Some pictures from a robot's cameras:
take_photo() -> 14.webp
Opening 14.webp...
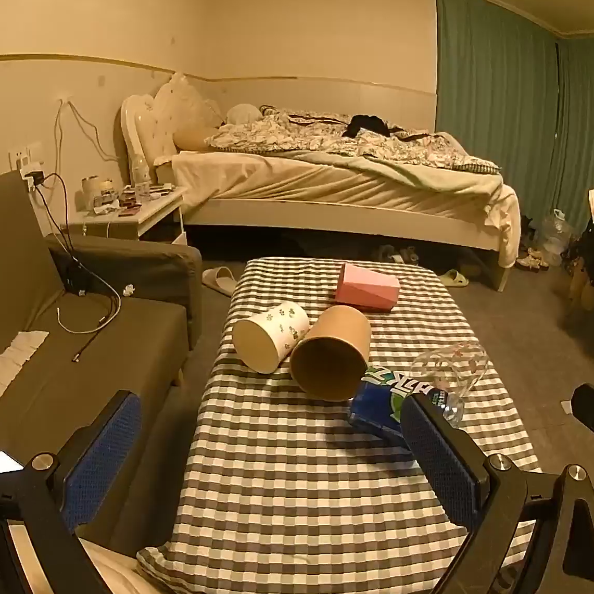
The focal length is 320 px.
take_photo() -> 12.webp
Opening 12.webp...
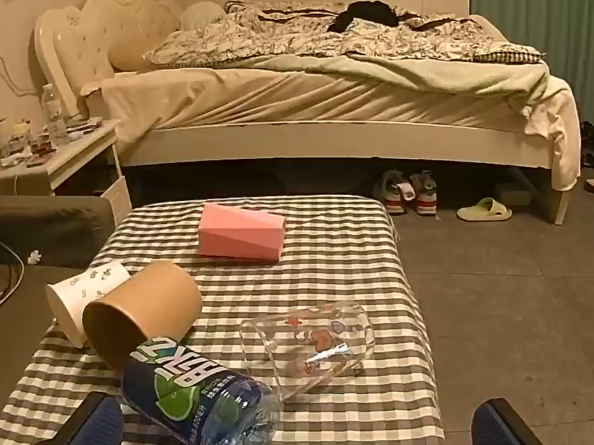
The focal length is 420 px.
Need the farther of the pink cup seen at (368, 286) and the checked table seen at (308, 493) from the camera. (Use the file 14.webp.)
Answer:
pink cup
